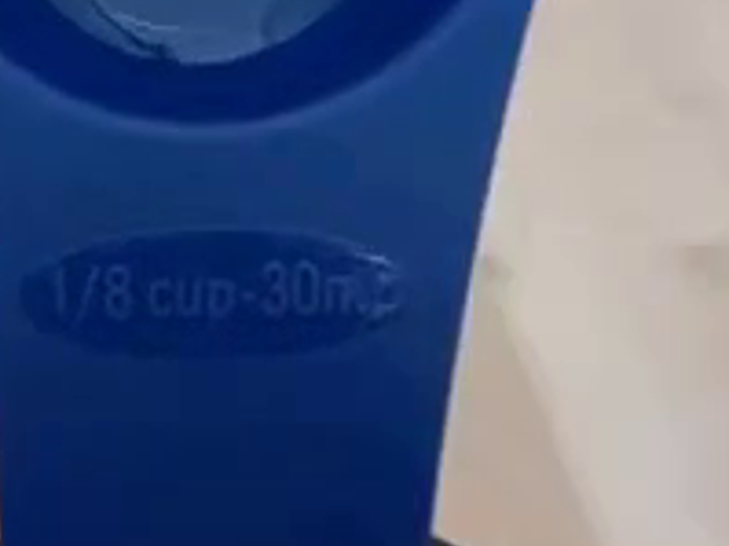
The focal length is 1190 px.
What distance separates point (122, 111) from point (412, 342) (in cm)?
2.5

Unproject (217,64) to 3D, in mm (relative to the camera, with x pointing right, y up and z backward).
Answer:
(-11, 14, -84)

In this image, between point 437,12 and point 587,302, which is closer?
point 437,12

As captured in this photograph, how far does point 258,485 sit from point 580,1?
0.30 meters

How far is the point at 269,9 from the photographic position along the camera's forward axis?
8.7 cm

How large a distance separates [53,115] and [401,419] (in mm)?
32

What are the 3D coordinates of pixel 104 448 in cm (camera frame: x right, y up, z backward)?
(-1.9, -1.3, -8.4)

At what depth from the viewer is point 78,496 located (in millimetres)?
85

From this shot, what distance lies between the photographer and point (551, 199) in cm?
32.6

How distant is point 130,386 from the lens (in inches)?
3.24

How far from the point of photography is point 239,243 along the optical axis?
7.9cm

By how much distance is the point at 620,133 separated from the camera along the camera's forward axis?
0.34 m

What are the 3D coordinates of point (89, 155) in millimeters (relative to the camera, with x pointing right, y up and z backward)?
(-18, 8, -76)

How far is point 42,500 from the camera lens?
3.33 inches

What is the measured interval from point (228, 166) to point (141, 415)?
0.02 metres

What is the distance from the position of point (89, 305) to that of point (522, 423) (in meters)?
0.22

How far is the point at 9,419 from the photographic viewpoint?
8.3cm

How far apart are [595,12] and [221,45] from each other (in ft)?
0.94

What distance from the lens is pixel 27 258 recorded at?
0.259 feet
